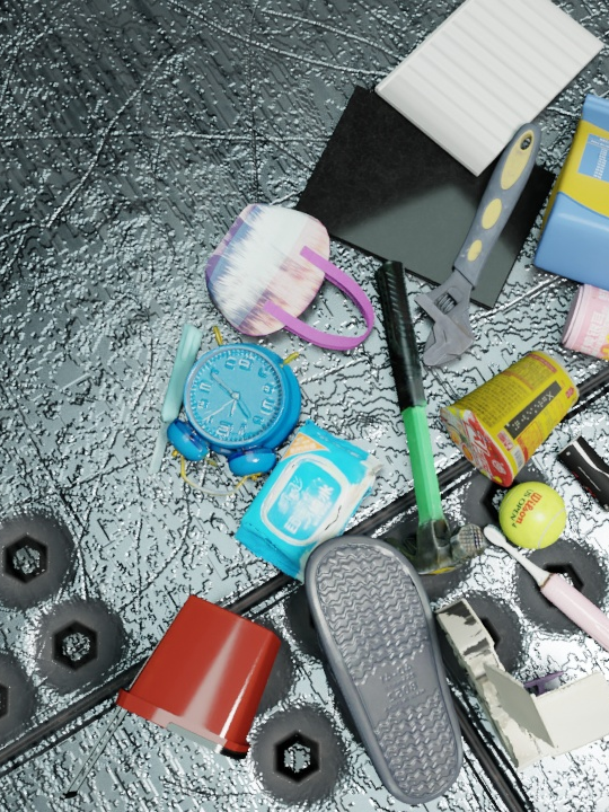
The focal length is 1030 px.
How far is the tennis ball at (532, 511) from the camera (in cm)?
100.6
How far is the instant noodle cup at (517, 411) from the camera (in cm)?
101.4
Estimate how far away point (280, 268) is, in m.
1.012
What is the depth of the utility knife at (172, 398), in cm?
104.5
